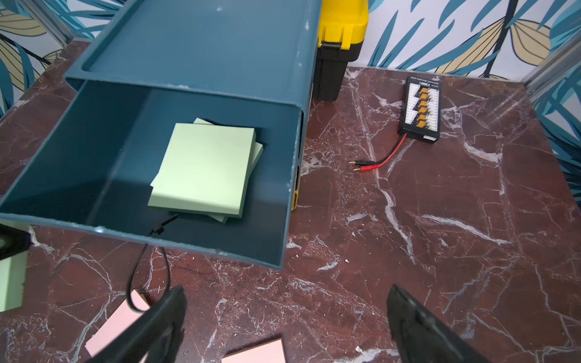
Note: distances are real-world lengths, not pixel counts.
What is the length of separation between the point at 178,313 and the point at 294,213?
0.259 m

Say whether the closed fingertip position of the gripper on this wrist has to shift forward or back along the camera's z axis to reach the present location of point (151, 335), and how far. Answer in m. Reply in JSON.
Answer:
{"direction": "back", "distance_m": 0.023}

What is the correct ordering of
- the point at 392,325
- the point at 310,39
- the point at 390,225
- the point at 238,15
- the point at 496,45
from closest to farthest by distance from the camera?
the point at 392,325 < the point at 310,39 < the point at 238,15 < the point at 390,225 < the point at 496,45

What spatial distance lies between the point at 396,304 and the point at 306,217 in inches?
9.86

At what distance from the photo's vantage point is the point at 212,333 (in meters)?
0.275

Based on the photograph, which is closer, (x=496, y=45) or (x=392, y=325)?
(x=392, y=325)

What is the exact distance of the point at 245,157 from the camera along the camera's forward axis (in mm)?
180

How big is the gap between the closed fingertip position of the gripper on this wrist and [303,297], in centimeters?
22.5

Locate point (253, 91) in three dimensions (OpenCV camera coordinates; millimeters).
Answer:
(-23, -58, 147)

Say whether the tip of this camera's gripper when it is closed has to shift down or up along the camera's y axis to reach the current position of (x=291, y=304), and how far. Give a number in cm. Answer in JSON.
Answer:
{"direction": "down", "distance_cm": 11.5}

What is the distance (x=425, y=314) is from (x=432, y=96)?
18.48 inches

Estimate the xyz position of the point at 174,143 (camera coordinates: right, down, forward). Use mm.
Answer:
(-101, -30, 186)

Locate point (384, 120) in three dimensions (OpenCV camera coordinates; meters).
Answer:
(0.202, -0.110, 0.416)

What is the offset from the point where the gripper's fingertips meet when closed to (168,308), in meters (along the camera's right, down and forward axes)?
(-0.047, -0.002, -0.014)

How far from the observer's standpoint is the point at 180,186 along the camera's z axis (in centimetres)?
16.9

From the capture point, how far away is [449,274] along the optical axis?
0.300 metres

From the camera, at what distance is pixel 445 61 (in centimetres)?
47.3

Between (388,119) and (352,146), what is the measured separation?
10.2 centimetres

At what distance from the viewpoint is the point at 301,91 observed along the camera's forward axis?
0.145 metres

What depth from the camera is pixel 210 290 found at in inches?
11.69

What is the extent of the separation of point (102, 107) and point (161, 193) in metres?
0.096

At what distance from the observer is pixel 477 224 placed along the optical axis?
1.076ft

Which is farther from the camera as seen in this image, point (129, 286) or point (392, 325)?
point (129, 286)

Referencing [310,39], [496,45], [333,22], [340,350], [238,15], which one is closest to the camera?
[310,39]

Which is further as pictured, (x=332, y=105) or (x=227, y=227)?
(x=332, y=105)

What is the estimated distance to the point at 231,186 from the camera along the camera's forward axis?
0.170 metres

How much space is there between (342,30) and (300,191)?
0.773ft
